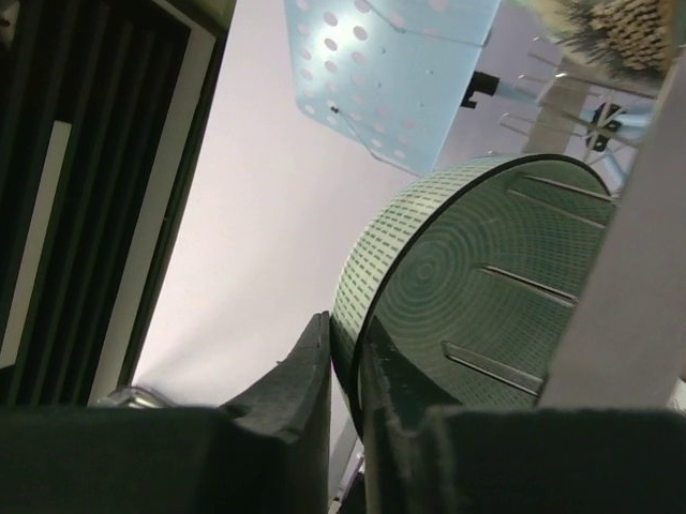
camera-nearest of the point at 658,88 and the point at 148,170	the point at 658,88
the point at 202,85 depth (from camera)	2.42 m
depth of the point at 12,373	2.13 m
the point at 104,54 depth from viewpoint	2.01 m
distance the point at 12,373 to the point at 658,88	2.64 m
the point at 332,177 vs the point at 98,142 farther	the point at 98,142
